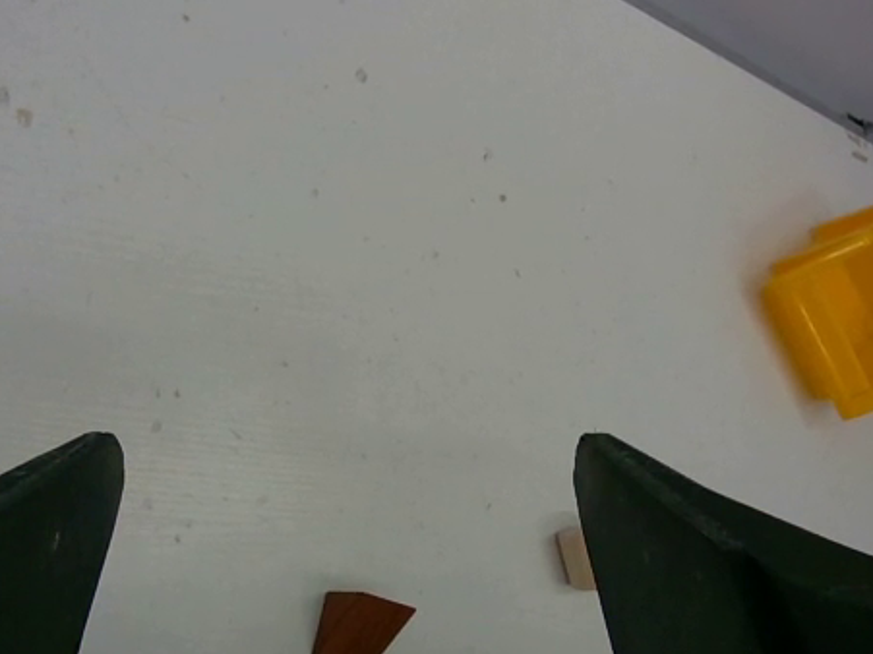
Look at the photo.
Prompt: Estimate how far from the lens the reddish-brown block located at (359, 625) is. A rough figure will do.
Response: From where the picture was taken, the reddish-brown block located at (359, 625) is about 32 centimeters away.

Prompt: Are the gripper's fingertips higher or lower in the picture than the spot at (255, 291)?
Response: The gripper's fingertips are lower in the picture.

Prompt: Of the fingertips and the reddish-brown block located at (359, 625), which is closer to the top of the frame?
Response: The fingertips are closer to the top edge than the reddish-brown block located at (359, 625).

